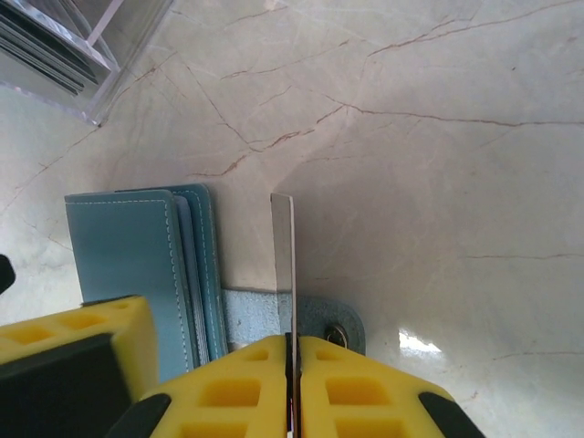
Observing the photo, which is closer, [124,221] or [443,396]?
[443,396]

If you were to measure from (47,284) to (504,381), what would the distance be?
0.23m

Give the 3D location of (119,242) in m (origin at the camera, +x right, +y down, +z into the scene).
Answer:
(-0.068, 0.009, 0.145)

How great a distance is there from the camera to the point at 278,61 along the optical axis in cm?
11.5

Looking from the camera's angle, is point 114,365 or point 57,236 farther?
point 57,236

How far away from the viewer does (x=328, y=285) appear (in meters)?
0.12

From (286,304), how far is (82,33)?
121mm

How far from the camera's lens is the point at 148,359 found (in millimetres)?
98

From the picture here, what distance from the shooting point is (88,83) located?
0.15 m

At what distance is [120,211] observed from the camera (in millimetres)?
141

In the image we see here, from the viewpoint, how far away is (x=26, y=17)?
4.36 inches

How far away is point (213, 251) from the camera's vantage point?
0.13 metres

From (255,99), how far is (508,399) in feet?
0.38

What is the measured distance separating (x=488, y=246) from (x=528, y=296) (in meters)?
0.01

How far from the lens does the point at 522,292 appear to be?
0.09 metres

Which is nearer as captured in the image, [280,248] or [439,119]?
[439,119]

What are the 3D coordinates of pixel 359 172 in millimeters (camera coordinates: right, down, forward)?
(22, -14, 107)

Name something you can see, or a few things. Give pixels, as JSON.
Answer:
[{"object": "clear rack", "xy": [56, 56]}]
